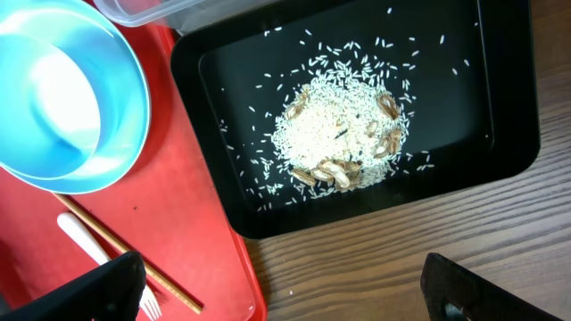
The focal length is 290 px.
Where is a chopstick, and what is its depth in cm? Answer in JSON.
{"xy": [84, 217], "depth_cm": 31.1}
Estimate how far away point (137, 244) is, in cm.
32.2
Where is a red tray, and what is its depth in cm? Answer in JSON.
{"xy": [159, 209], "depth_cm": 30.9}
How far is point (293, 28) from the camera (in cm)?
25.4
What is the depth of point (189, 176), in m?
0.297
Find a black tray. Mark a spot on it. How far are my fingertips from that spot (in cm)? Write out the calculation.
Where the fingertips would meet: pixel (282, 266), depth ≈ 9.5 cm
Black tray: pixel (475, 125), depth ≈ 26.8 cm
Forward = object depth − fingertip depth = 26.8 − 9.5 = 17.3 cm
Right of the fingertips ≈ 18.0 cm
Down from the fingertips ≈ -6.7 cm
Distance = √(forward² + right² + down²) = √(17.3² + 18.0² + (-6.7)²) = 25.8 cm
